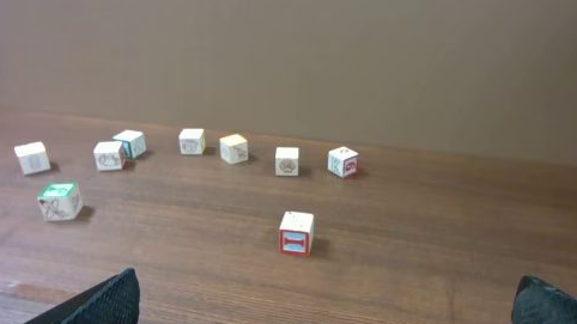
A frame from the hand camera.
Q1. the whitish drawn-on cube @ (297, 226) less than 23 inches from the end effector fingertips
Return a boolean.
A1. True

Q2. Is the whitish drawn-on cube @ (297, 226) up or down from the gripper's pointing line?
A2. Down

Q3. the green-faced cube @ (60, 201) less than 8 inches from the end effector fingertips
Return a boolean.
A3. False

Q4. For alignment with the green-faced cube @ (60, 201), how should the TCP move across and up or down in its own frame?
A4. 11.2 inches left, 5.8 inches down

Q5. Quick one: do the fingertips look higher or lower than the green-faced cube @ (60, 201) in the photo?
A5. Lower

